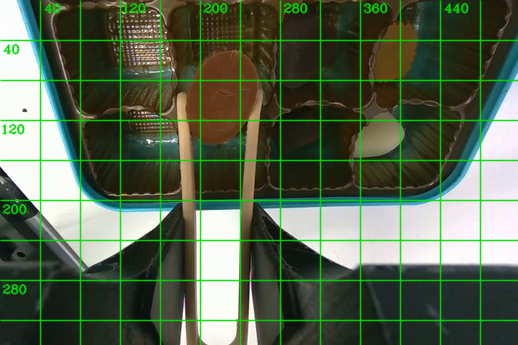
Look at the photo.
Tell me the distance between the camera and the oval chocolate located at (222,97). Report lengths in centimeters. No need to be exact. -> 11 centimeters
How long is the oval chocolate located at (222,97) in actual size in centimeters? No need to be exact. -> 4 centimeters
